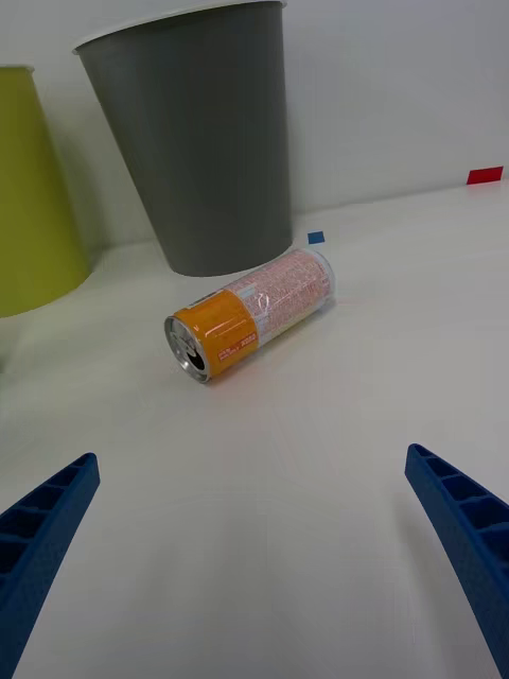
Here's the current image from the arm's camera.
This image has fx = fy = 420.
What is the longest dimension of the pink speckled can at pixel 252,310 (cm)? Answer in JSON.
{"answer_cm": 13.7}
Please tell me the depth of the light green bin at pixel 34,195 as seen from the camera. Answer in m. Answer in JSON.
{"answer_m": 0.438}
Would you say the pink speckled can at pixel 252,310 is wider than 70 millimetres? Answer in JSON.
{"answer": false}
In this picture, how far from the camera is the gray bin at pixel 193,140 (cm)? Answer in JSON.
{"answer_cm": 37.4}
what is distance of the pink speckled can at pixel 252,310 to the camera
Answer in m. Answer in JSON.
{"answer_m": 0.289}
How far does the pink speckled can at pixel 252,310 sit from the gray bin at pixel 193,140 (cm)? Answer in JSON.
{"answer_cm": 18.9}
